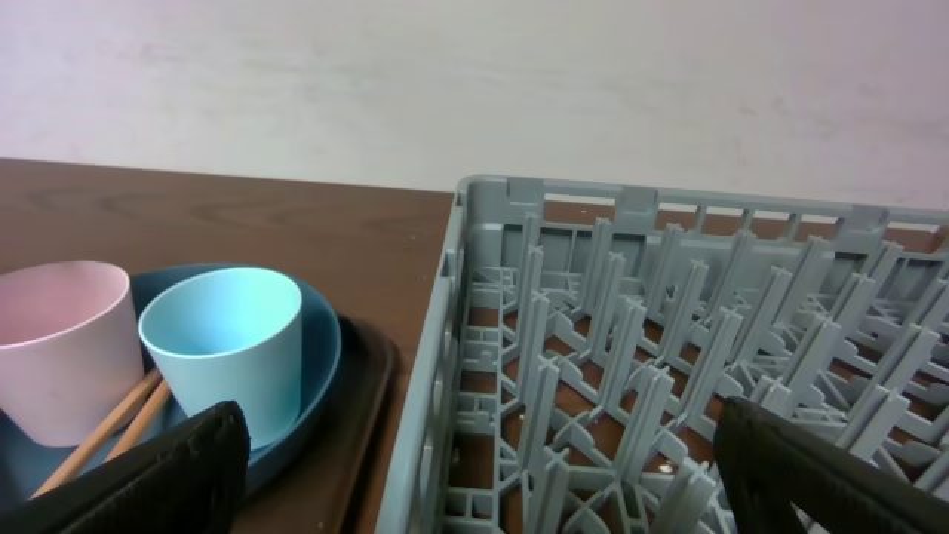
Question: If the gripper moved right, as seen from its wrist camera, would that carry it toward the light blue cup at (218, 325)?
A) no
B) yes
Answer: A

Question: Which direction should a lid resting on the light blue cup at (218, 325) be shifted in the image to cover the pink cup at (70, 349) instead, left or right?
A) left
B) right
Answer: A

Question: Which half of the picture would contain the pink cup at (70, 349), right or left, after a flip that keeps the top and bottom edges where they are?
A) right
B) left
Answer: A

